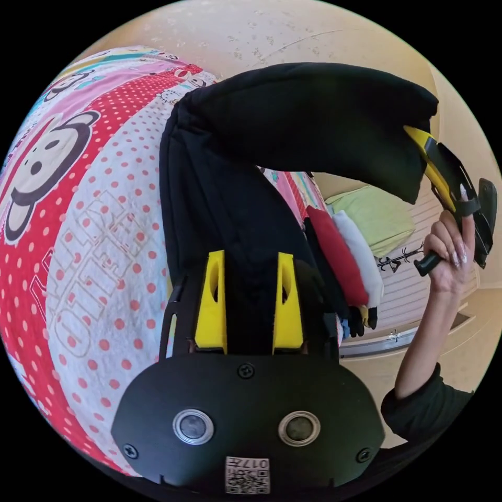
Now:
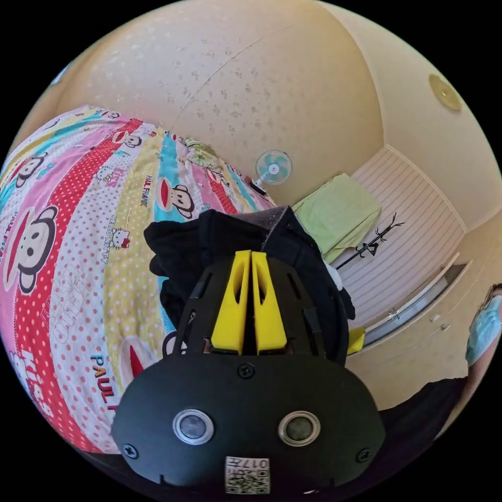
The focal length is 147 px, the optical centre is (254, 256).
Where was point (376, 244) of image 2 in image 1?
[398, 263]
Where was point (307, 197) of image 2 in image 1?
[347, 193]
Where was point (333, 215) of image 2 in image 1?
[368, 219]
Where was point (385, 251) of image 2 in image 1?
[405, 272]
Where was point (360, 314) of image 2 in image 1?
hidden
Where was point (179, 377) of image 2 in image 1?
on the gripper
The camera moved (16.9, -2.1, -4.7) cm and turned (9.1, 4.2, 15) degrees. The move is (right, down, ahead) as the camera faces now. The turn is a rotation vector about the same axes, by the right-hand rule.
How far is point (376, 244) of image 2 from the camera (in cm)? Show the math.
Match in image 1: (398, 263)
Lens distortion: too large to triangulate
Depth by eye ≈ 167.9 cm
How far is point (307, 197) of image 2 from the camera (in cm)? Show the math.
Match in image 1: (347, 193)
Lens distortion: too large to triangulate
Depth by eye ≈ 207.7 cm
